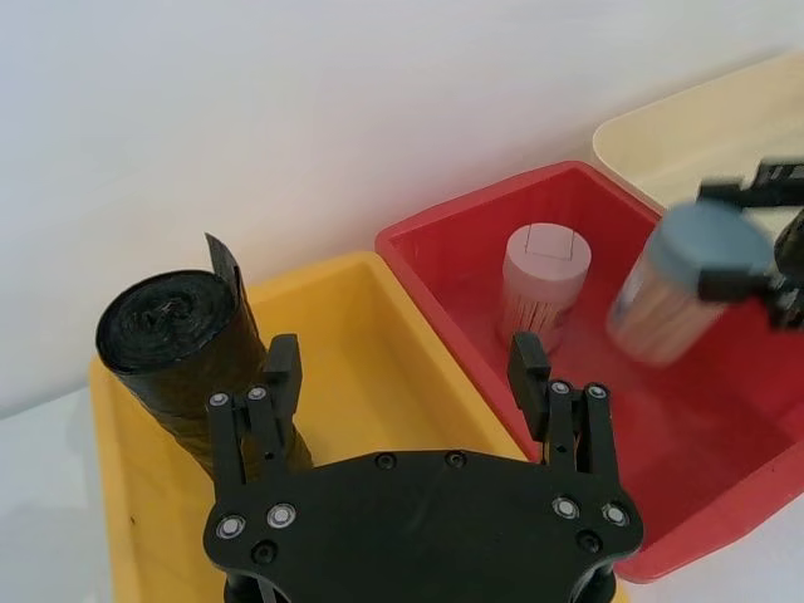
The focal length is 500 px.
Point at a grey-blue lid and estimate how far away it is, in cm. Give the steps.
Pixel: (699, 235)
Opposite edges: (650, 259), (758, 227)
Apparent size = √((758 − 650)² + (259 − 227)²) = 113 px
True size ≈ 4.9 cm
Distance from the camera = focal length × true size ÷ apparent size = 500 × 4.9 ÷ 113 = 21.7 cm
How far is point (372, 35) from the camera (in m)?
0.283
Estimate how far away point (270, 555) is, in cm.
10.1
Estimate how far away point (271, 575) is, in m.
0.095
